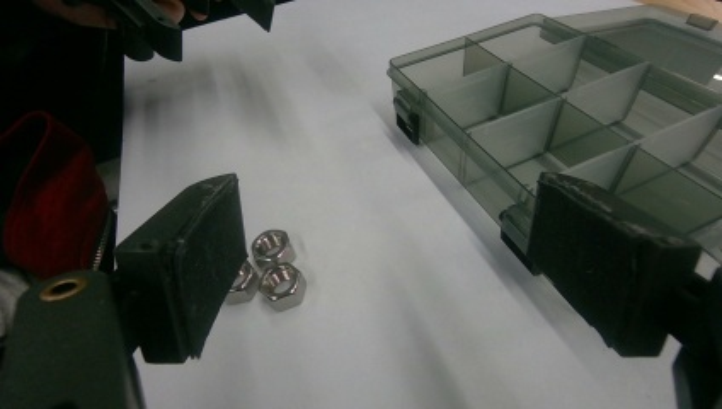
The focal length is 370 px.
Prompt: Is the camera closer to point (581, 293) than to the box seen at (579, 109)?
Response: yep

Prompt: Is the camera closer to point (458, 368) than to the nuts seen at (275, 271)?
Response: yep

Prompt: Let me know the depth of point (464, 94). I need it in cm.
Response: The depth is 24.4 centimetres.

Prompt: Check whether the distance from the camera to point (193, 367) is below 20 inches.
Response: yep

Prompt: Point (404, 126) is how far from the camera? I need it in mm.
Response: Its depth is about 264 millimetres.

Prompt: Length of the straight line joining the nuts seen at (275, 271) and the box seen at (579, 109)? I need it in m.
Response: ~0.187 metres

